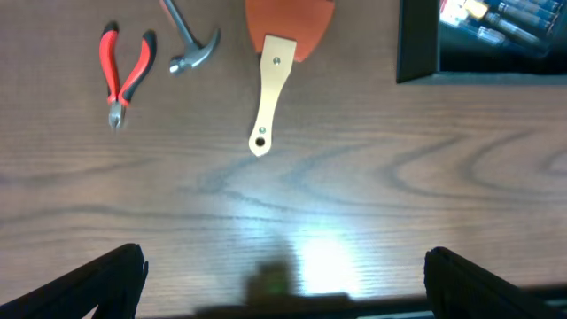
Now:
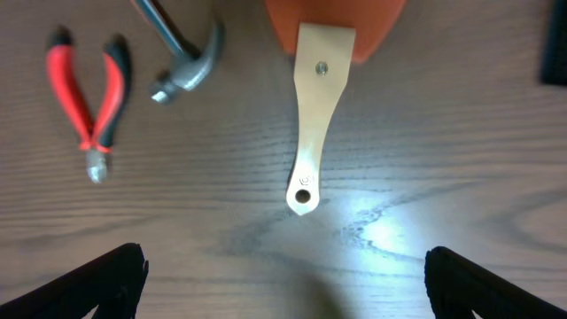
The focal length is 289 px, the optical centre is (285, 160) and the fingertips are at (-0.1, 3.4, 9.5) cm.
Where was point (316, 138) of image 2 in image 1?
[271, 103]
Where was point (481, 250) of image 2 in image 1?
[374, 192]
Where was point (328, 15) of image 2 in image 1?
[282, 32]
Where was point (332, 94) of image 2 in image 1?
[282, 76]
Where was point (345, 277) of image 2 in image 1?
[286, 213]
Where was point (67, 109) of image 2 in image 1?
[106, 73]
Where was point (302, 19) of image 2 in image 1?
[267, 33]
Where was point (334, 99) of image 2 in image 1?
[283, 80]
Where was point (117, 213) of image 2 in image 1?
[120, 155]
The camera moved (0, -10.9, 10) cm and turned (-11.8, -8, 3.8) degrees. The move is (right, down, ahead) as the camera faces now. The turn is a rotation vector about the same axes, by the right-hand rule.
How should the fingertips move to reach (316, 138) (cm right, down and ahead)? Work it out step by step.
Same point in image 1: (271, 103)
Lens distortion: small
With the camera's turn undone = (271, 103) rotated by (11.8, 8, -3.8) degrees = (306, 37)
Shift in y = 37 - 138 = -101 px
Pixels from centre = 37 - 160 = -123 px
Depth = (focal length * move down - pixels from centre * move ahead) / shift = (289 * (-10.9) - (-123) * 10) / (-101) = (-3150.1 - (-1230)) / (-101) = -1920.1 / (-101) = 19.0 cm
Right of the camera = (x - centre x) * depth / focal length = (316 - 285) * 19.0 / 289 = 2.0 cm
Down from the camera = (y - centre y) * depth / focal length = (138 - 160) * 19.0 / 289 = -1.4 cm
From the fingertips = (right, down, depth) - fingertips = (2.0, -1.4, 19.0) - (-0.1, 3.4, 9.5) = (2.1, -4.8, 9.5) cm
If I closed now, would that point be between the fingertips? no
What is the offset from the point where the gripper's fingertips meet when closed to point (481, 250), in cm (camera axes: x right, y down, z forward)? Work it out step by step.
Same point in image 1: (374, 192)
Lens distortion: small
With the camera's turn undone = (374, 192) rotated by (11.8, 8, -3.8) degrees = (421, 125)
Shift in y = 125 - 250 = -125 px
Pixels from centre = 125 - 160 = -35 px
Depth = (focal length * move down - pixels from centre * move ahead) / shift = (289 * (-10.9) - (-35) * 10) / (-125) = (-3150.1 - (-350)) / (-125) = -2800.1 / (-125) = 22.4 cm
Right of the camera ~ 15.4 cm
Down from the camera ~ 7.1 cm
From the fingertips = (right, down, depth) - fingertips = (15.4, 7.1, 22.4) - (-0.1, 3.4, 9.5) = (15.5, 3.7, 12.9) cm
If I closed now, would that point be between the fingertips? no
